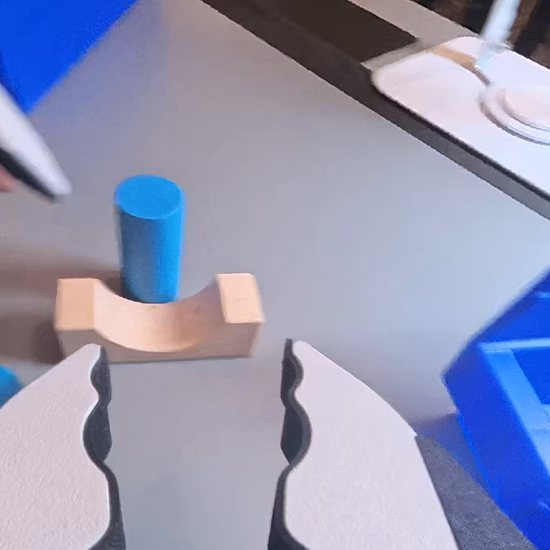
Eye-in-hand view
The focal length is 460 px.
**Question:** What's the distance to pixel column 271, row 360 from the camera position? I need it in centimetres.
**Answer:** Pixel column 271, row 360 sits about 23.0 cm away.

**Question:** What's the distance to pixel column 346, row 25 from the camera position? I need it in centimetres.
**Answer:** Pixel column 346, row 25 sits about 51.8 cm away.

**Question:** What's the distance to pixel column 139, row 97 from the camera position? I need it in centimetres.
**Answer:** Pixel column 139, row 97 sits about 37.2 cm away.

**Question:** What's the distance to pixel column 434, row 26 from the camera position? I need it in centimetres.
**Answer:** Pixel column 434, row 26 sits about 54.7 cm away.

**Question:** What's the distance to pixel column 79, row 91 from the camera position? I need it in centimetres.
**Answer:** Pixel column 79, row 91 sits about 36.4 cm away.

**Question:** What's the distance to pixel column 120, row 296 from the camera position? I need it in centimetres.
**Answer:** Pixel column 120, row 296 sits about 23.9 cm away.

